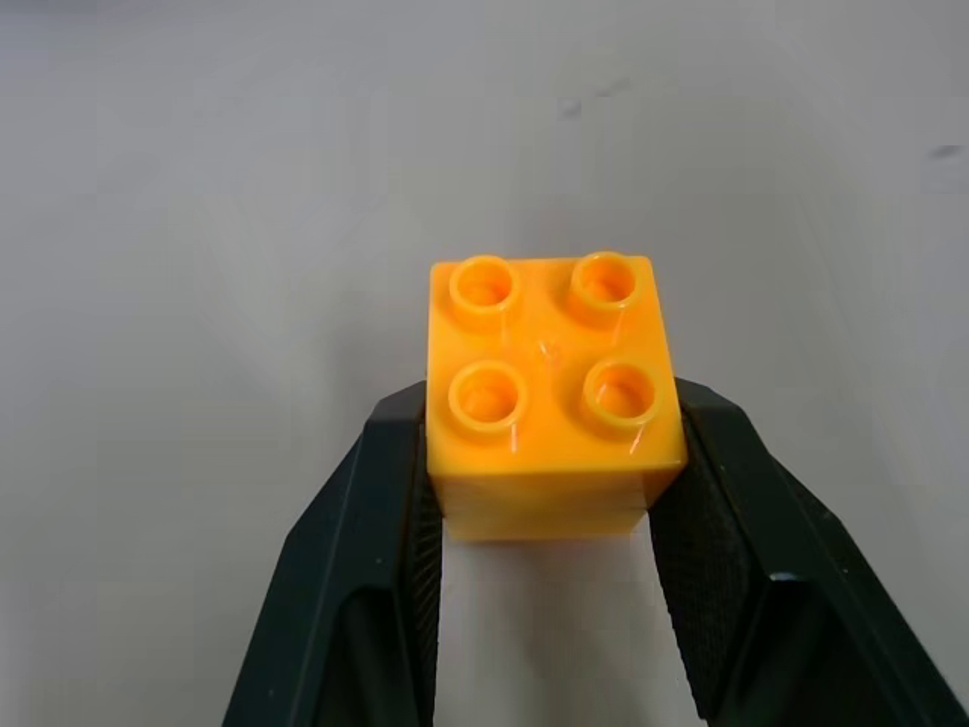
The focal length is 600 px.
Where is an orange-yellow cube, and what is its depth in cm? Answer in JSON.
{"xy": [553, 415], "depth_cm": 7.5}
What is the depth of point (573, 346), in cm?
8.0
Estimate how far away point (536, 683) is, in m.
0.094
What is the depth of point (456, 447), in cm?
7.4
